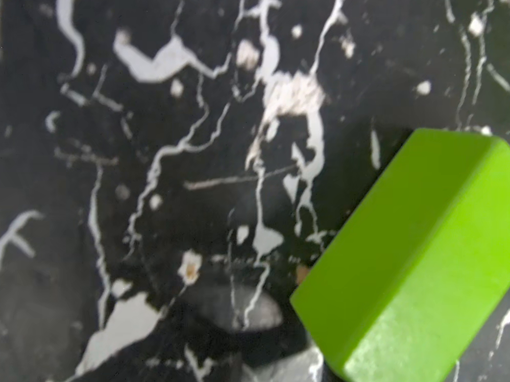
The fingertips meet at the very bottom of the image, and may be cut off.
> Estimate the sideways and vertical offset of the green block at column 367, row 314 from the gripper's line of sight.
0.7 inches right, then 1.2 inches up
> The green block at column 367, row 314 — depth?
2.9 inches
